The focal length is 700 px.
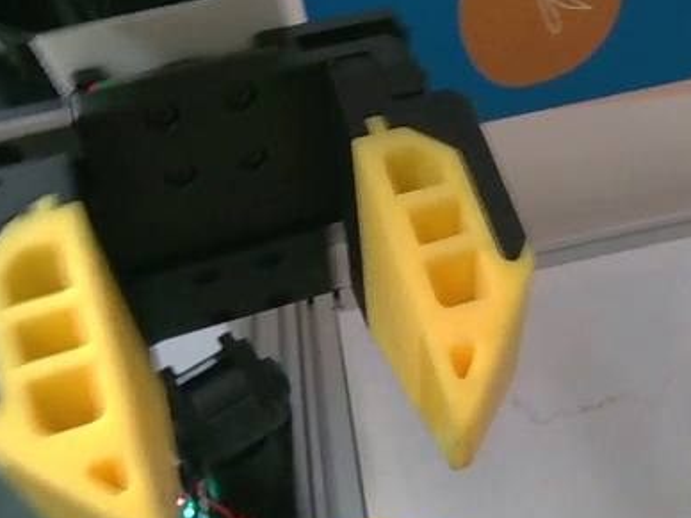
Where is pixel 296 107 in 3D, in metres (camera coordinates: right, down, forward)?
(-0.010, -0.033, 0.155)

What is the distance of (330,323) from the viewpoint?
2.380 feet

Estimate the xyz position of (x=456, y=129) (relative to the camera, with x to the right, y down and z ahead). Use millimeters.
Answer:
(22, -26, 140)

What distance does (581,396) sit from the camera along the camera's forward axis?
0.57 metres

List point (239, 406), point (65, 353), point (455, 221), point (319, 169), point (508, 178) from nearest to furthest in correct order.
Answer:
point (65, 353) → point (455, 221) → point (319, 169) → point (239, 406) → point (508, 178)

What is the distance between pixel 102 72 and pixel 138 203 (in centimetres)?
3.3

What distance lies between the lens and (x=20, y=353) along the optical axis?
116 mm

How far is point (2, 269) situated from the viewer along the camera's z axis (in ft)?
0.40

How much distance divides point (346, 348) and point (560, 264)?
24.9cm

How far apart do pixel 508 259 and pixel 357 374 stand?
0.54m

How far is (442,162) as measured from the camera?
135mm

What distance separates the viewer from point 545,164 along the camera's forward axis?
30.76 inches

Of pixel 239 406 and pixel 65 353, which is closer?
pixel 65 353

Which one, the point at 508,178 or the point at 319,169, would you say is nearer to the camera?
the point at 319,169

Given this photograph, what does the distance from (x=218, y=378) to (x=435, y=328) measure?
0.37 m

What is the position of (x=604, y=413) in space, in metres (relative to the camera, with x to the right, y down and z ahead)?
(0.212, 0.127, 0.553)

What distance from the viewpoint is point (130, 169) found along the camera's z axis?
152 mm

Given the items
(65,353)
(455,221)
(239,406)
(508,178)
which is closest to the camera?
(65,353)

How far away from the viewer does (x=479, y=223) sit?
5.05 inches

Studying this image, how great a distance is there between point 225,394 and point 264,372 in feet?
0.10

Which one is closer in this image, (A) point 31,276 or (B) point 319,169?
(A) point 31,276

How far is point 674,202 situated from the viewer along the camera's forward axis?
2.720 feet
